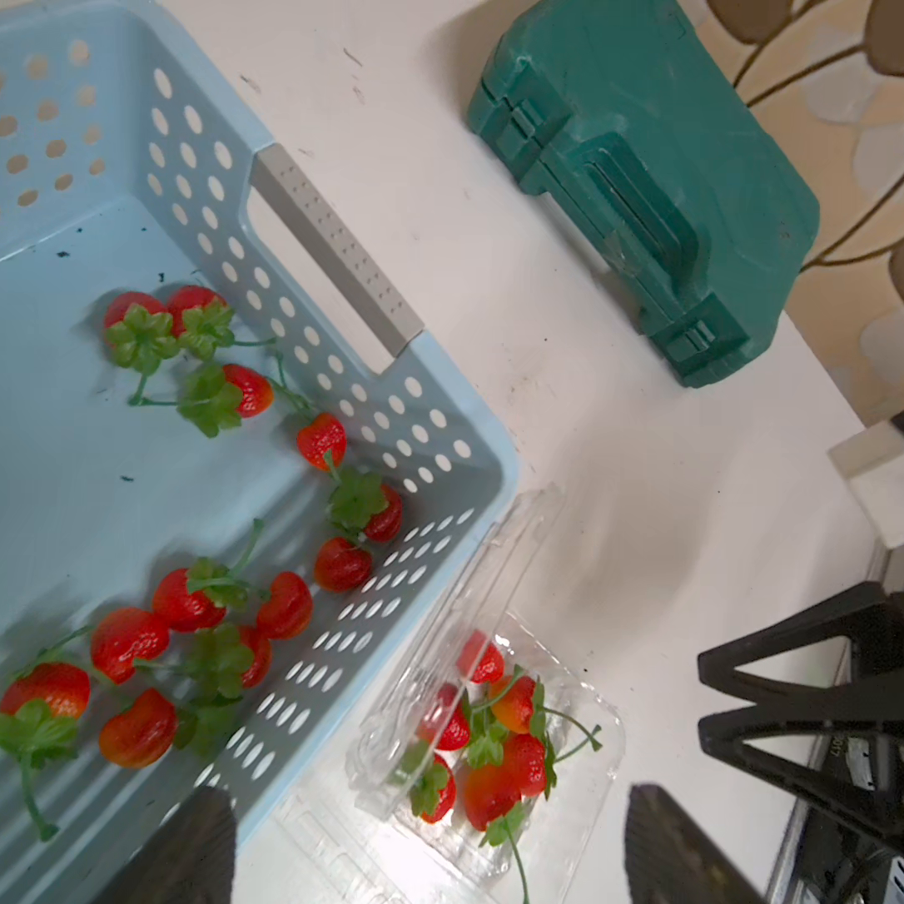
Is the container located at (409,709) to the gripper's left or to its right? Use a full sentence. Relative to the gripper, the container located at (409,709) is on the left.
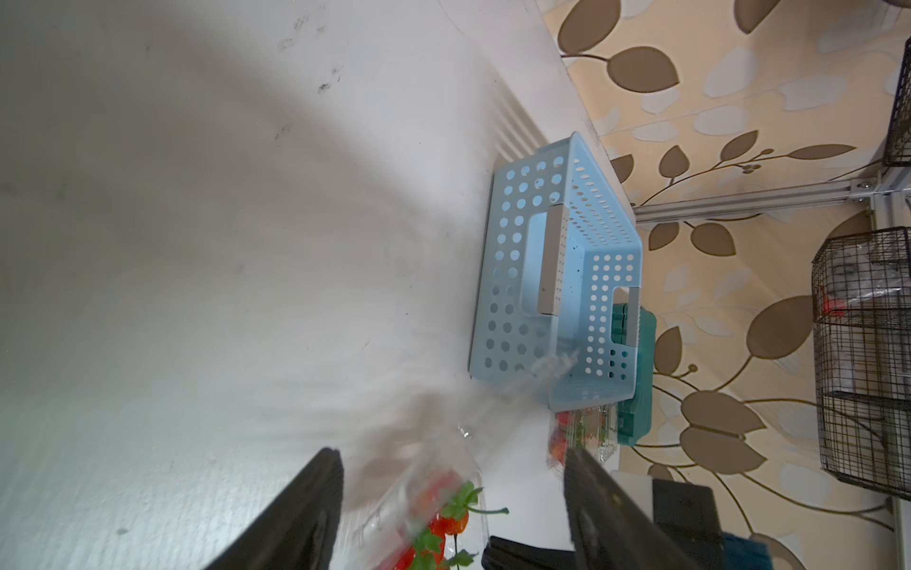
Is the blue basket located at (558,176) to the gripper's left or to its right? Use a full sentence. Relative to the gripper, the blue basket located at (558,176) is on the right.
